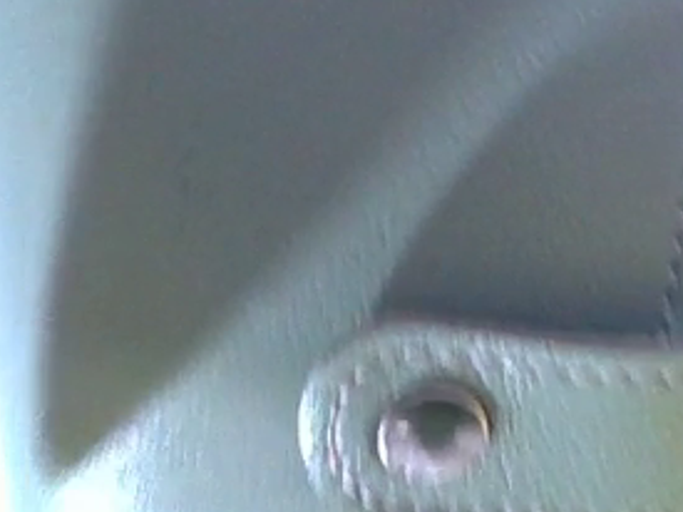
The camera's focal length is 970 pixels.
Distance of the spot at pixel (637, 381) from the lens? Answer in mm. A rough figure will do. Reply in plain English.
Its depth is about 83 millimetres.
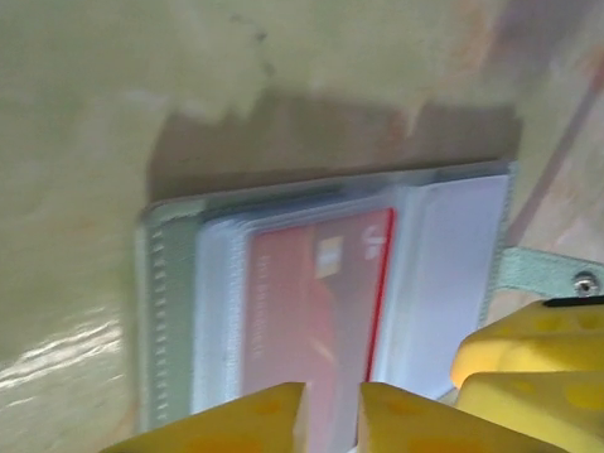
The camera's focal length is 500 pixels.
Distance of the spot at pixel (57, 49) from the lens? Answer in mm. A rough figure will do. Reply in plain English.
Its depth is about 85 millimetres.
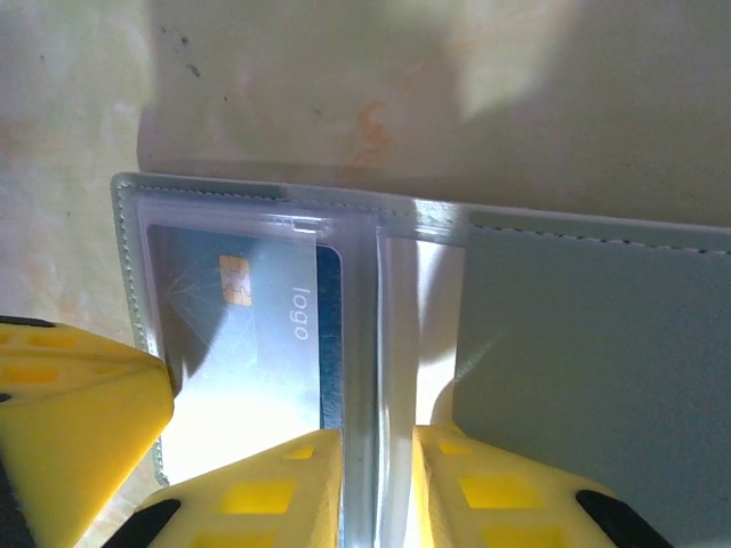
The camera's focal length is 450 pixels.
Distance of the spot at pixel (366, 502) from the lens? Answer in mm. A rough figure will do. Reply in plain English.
Its depth is about 104 millimetres.
